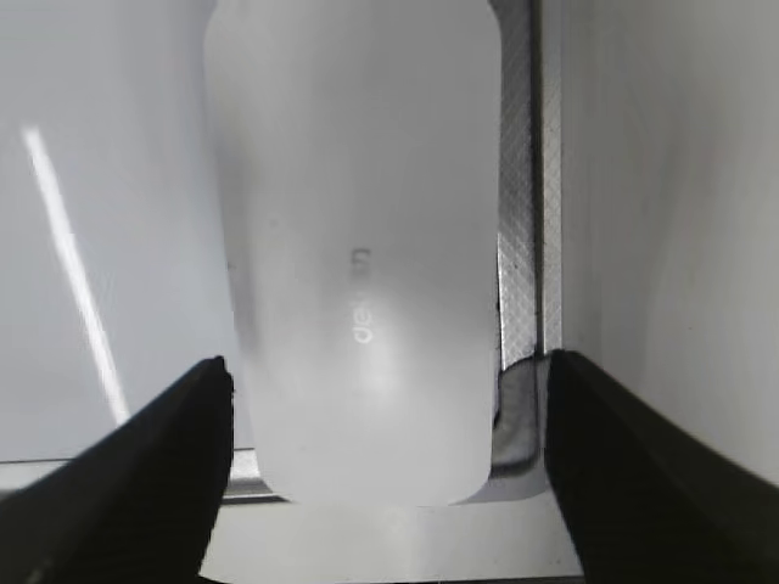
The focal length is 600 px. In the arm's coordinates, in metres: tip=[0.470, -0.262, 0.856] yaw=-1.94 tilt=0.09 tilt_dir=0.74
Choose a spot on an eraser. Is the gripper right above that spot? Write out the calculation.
Eraser: pixel (353, 243)
Going straight down, the gripper lands at: (392, 340)
Gap right in the image ≈ -0.009 m
Gap up in the image ≈ 0.023 m
Image right, in the arm's axes = (cos(yaw), sin(yaw)) = (cos(-1.94), sin(-1.94)) = (-0.361, -0.933)
Image up, in the arm's axes = (-sin(yaw), cos(yaw)) = (0.933, -0.361)
Move = gap right × image right + gap up × image up = -0.009 × (-0.361, -0.933) + 0.023 × (0.933, -0.361) = (0.025, 0.000) m
New position = tip + move = (0.470, -0.262) + (0.025, 0.000) = (0.495, -0.262) m
Distance to move = √(0.025² + 0.000²) = 0.025 m
Lined up (within 0.02 m)? 0.025 ≥ 0.02, so no
